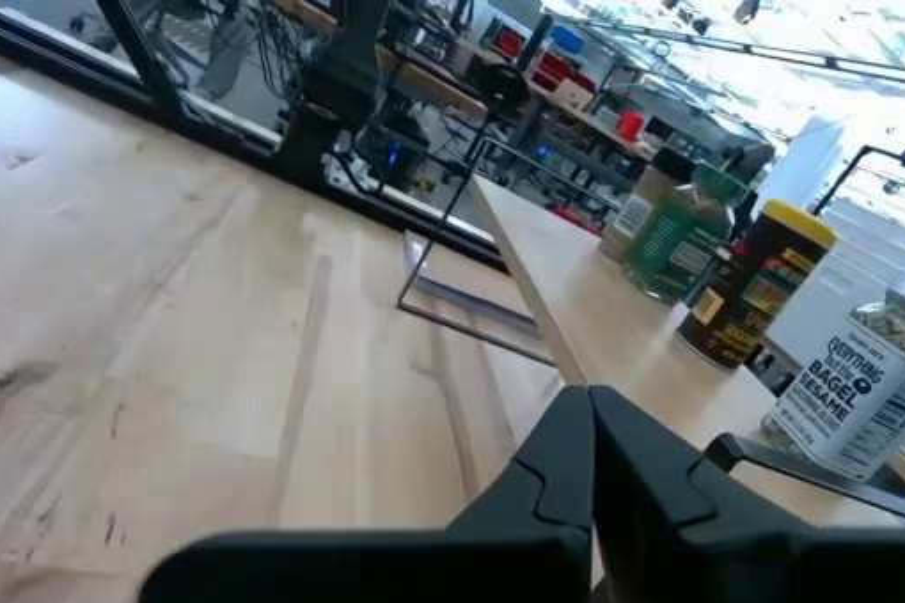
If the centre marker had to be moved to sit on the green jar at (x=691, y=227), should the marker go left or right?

right

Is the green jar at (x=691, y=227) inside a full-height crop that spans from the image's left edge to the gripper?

no

